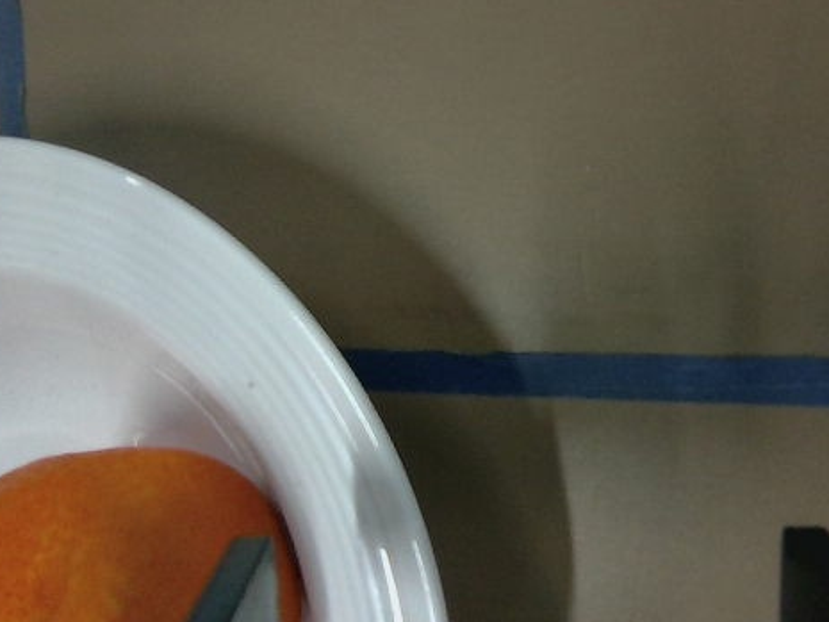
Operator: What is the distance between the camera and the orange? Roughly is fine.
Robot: 16cm, roughly.
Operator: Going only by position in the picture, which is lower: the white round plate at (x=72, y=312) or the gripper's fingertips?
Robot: In the picture, the gripper's fingertips appear lower than the white round plate at (x=72, y=312).
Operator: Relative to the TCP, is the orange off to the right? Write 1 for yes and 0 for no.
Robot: 0
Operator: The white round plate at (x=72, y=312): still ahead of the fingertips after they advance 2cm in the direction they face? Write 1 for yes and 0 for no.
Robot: 1
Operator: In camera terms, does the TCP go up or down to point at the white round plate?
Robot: Move the hand up.
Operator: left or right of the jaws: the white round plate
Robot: My answer: left.
